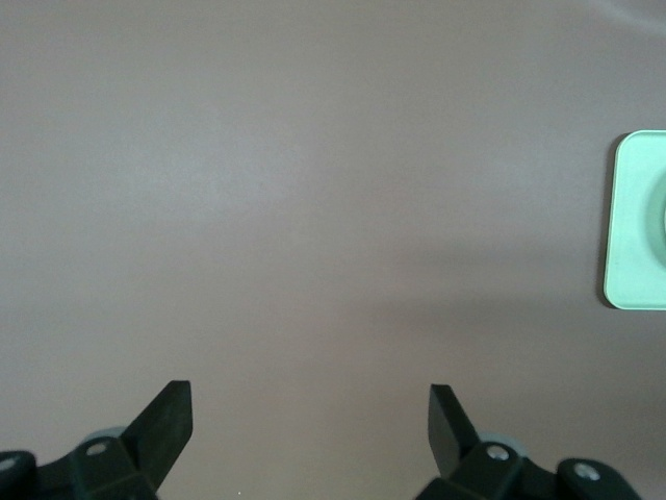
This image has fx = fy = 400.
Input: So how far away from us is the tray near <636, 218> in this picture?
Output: 60.0 centimeters.
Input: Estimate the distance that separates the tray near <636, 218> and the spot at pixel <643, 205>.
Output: 2.1 centimeters.
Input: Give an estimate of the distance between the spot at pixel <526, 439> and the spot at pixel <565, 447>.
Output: 6.5 centimeters.
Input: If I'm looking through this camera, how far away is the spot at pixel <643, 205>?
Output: 59.8 centimeters.
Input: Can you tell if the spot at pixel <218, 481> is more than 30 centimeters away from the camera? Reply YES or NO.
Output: YES.
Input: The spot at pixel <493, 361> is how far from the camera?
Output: 62.8 centimeters.
